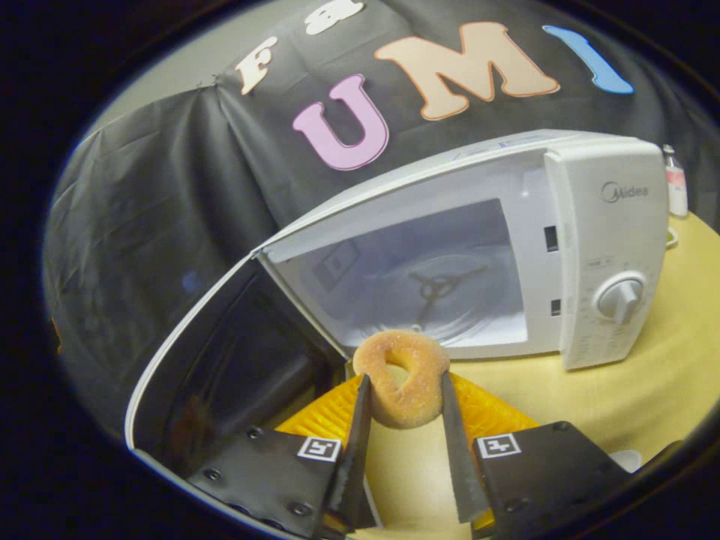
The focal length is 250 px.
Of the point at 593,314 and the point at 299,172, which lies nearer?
the point at 593,314

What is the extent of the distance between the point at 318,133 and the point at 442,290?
57.8cm

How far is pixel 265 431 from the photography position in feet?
0.23

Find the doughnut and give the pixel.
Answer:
[403,379]

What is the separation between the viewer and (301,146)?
604 mm

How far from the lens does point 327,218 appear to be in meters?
0.21

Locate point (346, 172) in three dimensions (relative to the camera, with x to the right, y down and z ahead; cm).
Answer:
(-4.6, -30.8, 63.2)

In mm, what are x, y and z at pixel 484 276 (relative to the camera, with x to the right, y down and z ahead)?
(162, 9, 284)

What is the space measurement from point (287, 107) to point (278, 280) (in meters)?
0.61

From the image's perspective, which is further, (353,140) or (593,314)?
(353,140)

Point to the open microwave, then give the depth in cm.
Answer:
(522, 247), 15.2 cm

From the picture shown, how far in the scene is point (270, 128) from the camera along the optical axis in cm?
58.2

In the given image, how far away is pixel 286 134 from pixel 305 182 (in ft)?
0.61

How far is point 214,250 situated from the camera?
87.5cm

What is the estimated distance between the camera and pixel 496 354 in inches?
9.33

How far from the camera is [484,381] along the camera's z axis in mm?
228

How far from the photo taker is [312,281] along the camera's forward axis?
31.9 cm

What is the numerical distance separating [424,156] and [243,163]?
1.919ft

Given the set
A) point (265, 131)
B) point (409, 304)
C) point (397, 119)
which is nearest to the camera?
point (409, 304)
